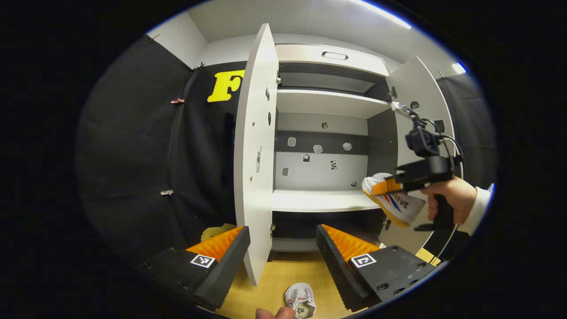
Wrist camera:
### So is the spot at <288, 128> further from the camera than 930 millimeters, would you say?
No

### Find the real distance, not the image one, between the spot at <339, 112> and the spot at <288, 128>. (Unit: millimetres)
283 millimeters

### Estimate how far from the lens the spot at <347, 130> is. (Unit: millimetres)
696 millimeters

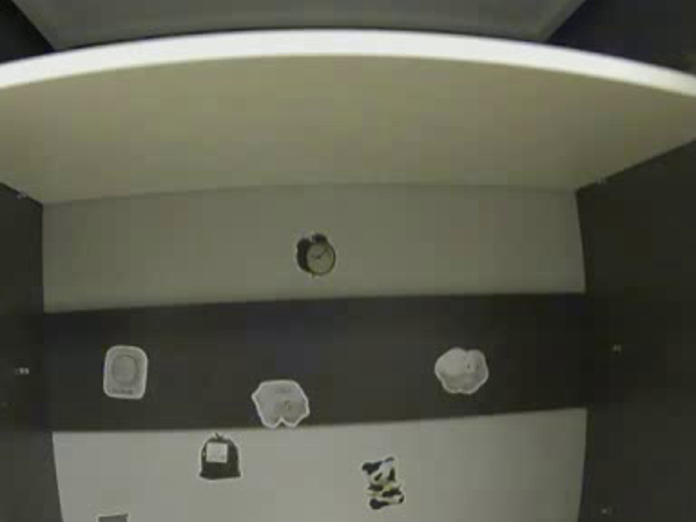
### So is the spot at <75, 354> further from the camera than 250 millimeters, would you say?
Yes

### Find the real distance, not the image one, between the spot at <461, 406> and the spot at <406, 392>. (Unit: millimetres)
54 millimeters

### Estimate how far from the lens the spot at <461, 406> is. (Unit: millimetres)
501 millimeters

